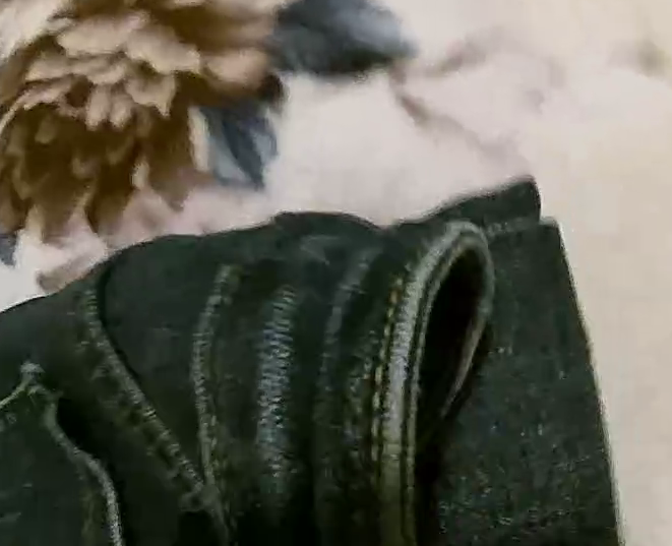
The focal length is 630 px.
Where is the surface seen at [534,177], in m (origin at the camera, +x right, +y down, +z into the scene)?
(0.056, -0.028, 0.171)

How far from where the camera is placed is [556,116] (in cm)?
17.4

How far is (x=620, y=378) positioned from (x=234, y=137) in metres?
0.143

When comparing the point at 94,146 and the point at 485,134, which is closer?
the point at 485,134

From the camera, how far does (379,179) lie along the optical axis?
0.187 m

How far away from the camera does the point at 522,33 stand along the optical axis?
18.5cm

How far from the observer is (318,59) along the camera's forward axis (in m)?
0.210

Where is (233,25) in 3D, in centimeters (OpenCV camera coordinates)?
(-3.7, -9.7, 23.0)

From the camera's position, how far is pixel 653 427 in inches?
5.64

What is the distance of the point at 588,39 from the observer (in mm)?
177

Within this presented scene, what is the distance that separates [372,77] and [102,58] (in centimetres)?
13.2

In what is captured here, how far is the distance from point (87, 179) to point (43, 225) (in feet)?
0.093

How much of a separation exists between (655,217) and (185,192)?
149 mm

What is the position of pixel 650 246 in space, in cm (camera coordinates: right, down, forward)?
(8.4, -1.0, 15.5)

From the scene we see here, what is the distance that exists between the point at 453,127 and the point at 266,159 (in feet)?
0.201

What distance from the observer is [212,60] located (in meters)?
0.228

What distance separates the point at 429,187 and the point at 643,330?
0.071 m

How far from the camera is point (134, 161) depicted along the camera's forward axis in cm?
22.8

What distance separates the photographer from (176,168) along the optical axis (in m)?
0.218

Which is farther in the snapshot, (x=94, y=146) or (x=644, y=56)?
(x=94, y=146)

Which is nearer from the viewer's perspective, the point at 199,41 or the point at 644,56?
the point at 644,56
